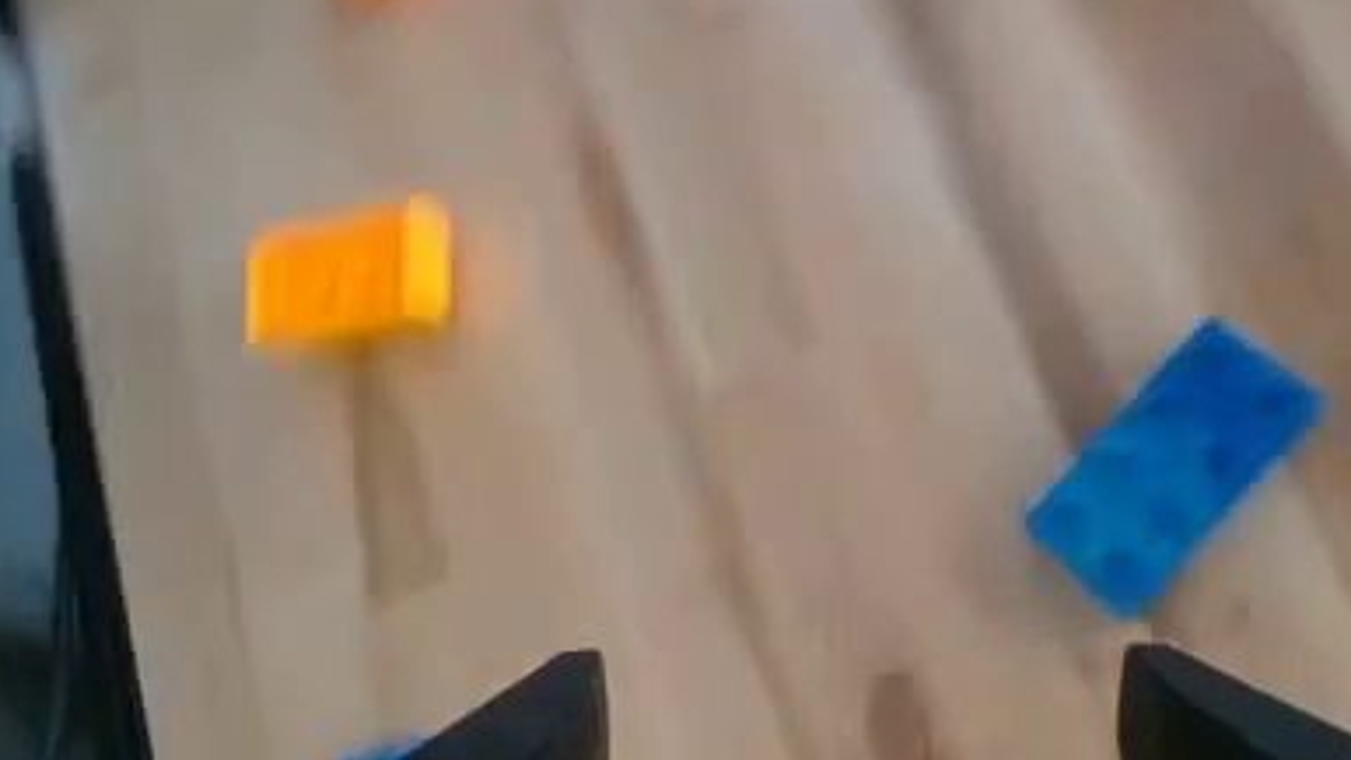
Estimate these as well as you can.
To reach the blue block located at (1223, 411), the orange-yellow block located at (344, 271) would have to move horizontally in the image, toward the right.
The answer for where the orange-yellow block located at (344, 271) is vertically in the image relative to the blue block located at (1223, 411) is up.
